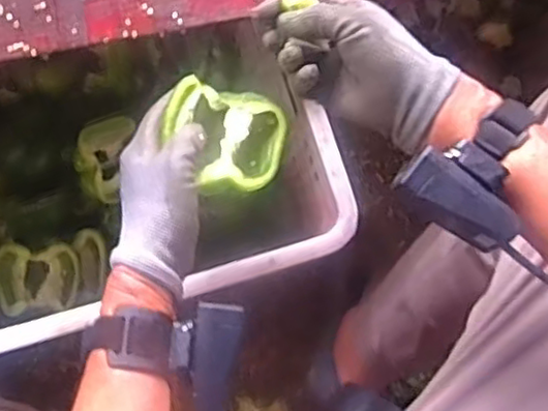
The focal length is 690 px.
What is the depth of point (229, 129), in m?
0.48
